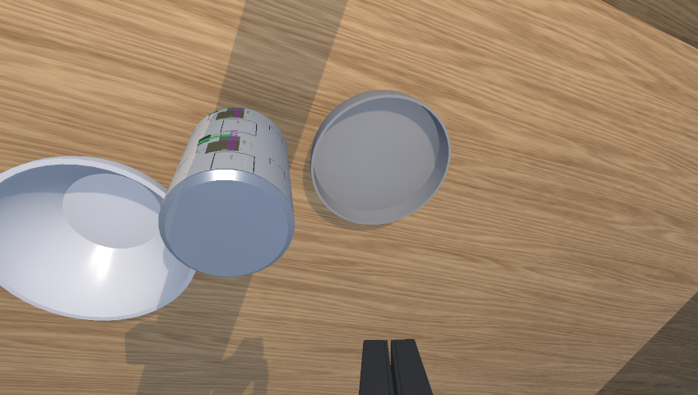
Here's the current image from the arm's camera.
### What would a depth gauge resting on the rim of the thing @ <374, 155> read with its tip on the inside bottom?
About 17 mm.

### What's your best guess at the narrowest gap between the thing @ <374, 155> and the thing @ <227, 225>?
About 18 mm.

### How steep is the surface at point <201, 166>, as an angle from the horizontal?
About 90 deg.

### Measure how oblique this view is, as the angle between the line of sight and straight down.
About 33 deg.

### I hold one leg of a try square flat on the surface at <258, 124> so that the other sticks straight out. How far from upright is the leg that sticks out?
About 90 deg.

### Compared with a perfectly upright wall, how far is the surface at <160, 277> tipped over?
About 33 deg.

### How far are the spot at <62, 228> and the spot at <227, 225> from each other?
About 187 mm.

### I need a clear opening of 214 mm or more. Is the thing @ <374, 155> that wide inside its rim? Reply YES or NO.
NO.

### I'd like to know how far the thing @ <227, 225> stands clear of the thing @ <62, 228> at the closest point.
About 7 mm.

